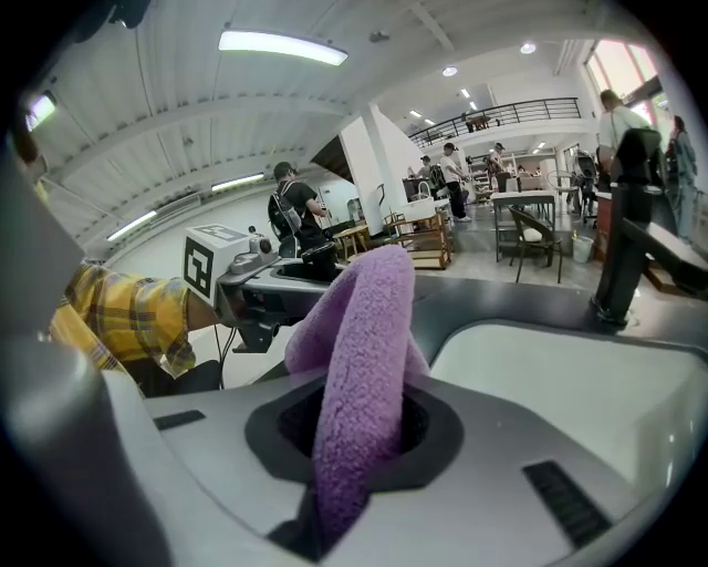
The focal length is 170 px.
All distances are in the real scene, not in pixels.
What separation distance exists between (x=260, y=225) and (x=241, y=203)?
2.746 feet

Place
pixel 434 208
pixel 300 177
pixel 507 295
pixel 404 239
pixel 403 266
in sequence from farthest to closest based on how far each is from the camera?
1. pixel 300 177
2. pixel 404 239
3. pixel 434 208
4. pixel 507 295
5. pixel 403 266

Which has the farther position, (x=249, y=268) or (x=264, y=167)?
(x=264, y=167)

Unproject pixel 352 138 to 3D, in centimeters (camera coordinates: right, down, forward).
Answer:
(-11.3, -295.5, 278.6)

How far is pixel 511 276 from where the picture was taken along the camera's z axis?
4.423 feet

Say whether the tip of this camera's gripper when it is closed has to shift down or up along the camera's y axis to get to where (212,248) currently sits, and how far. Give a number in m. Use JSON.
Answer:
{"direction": "up", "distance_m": 0.087}

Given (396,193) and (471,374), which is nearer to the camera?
(471,374)

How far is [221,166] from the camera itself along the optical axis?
236.0 centimetres

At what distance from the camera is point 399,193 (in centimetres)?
241.8

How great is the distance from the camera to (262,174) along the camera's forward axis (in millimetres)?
3105

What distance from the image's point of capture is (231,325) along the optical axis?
0.154 metres

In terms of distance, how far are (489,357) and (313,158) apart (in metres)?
5.022

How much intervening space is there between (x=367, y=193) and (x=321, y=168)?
2.392m

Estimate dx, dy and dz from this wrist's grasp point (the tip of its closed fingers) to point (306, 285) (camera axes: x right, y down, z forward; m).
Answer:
(-0.038, -0.052, 0.037)

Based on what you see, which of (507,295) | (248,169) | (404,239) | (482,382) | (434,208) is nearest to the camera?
(482,382)

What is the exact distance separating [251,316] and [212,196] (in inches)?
217.09

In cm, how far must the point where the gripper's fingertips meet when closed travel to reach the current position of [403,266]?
7.4

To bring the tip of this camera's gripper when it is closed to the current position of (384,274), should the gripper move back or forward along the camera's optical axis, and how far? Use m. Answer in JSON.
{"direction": "back", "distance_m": 0.032}

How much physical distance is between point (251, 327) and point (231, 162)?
13.611ft

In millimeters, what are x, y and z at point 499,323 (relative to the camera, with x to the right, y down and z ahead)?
(177, 50, 169)

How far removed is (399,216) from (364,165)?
1823 mm

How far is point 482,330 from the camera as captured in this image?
0.567ft

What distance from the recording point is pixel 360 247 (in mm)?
3461

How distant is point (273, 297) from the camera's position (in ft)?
0.463

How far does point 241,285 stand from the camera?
5.44 inches

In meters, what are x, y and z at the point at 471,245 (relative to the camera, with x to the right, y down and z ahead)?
(1.662, -0.561, 2.137)
